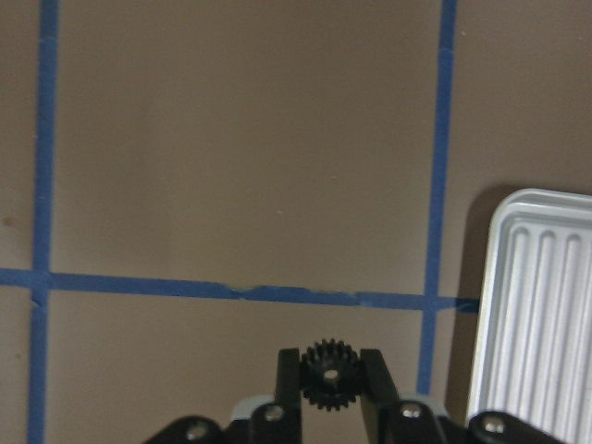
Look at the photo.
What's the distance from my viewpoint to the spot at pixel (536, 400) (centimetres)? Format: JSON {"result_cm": 29.5}
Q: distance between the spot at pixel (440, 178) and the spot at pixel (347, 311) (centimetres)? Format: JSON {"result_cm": 10.5}
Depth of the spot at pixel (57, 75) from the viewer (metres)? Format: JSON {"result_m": 0.244}
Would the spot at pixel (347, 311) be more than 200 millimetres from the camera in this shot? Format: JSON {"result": true}
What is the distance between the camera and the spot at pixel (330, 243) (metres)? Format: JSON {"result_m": 0.271}
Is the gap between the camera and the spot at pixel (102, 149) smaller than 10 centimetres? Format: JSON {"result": false}
